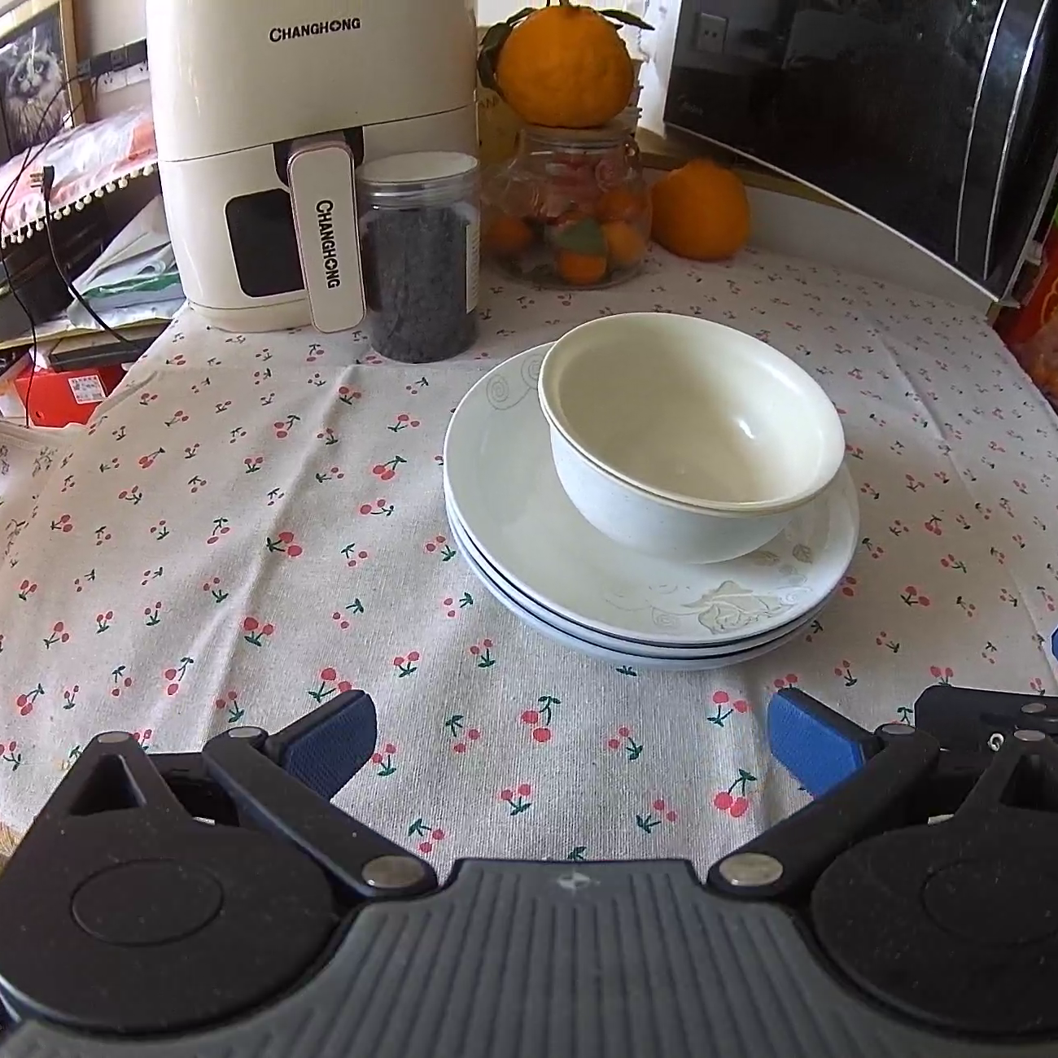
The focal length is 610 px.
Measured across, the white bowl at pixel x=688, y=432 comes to 11 centimeters.
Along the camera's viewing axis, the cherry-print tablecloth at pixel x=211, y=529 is 26 centimeters out.
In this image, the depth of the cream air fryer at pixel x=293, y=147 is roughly 26 centimeters.
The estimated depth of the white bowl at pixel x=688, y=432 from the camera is 25 centimeters.
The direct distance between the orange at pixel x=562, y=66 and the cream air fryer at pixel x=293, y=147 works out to 18 centimeters.
